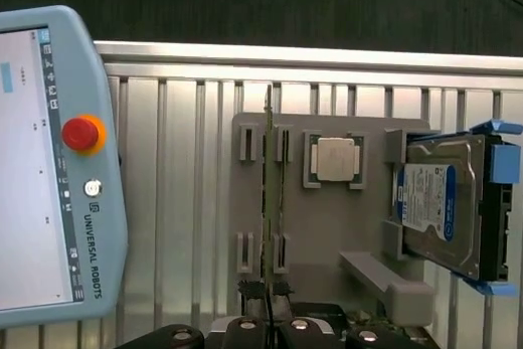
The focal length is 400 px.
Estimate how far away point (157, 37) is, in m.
1.24
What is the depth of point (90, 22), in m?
1.23
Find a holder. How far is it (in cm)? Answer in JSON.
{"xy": [315, 227], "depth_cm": 41.2}
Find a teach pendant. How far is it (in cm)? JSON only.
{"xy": [9, 167], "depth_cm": 37.2}
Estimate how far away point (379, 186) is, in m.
0.41
